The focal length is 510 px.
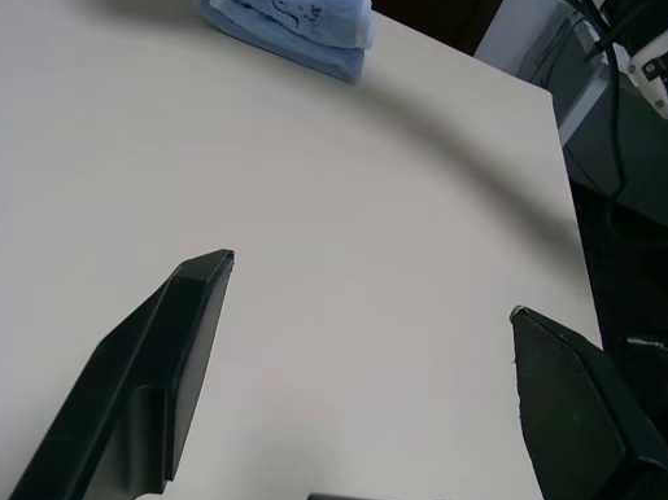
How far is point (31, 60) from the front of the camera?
0.330 metres

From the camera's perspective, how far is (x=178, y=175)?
0.299m

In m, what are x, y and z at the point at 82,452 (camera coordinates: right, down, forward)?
(-0.032, 0.026, 0.064)

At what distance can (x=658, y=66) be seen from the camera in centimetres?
33.3

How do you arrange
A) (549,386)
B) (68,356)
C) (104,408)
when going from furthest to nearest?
(68,356)
(549,386)
(104,408)

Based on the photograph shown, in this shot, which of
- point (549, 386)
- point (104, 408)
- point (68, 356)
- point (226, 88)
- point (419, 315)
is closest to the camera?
point (104, 408)

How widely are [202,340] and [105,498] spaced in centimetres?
3.3

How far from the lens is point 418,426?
230 millimetres

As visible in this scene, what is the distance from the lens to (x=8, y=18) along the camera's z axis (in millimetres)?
353

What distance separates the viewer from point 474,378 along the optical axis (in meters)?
0.261

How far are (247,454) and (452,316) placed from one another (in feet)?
0.468

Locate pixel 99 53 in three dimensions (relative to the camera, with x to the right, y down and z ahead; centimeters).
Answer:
(-16.2, -13.6, 36.1)

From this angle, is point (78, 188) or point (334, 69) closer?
point (78, 188)

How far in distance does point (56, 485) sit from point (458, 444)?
20.0cm

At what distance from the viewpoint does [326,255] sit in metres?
0.290

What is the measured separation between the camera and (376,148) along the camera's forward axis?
400 mm

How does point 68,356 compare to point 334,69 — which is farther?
point 334,69

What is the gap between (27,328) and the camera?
0.206 meters

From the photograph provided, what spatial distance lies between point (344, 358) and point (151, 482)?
0.538 feet

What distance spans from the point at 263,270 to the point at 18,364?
114 mm

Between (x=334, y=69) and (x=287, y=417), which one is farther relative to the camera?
(x=334, y=69)

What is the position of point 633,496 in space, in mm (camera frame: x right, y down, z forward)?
(48, 39, 79)

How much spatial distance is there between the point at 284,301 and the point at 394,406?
0.241 feet
